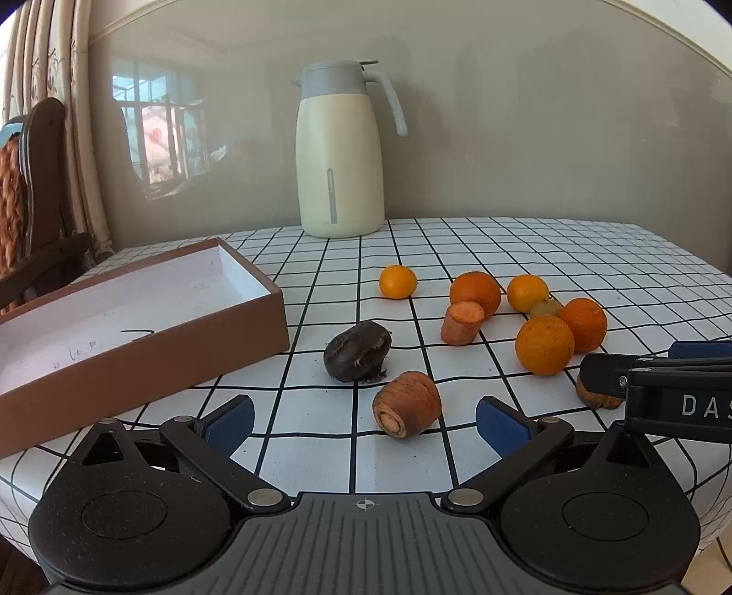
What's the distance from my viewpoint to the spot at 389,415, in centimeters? around 15.7 centimeters
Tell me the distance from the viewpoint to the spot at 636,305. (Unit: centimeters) around 26.8 centimeters
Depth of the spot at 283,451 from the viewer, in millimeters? around 162 millimeters
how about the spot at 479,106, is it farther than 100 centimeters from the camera no
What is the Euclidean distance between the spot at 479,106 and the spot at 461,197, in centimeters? around 18.1 centimeters
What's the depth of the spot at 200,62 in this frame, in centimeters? around 46.4 centimeters
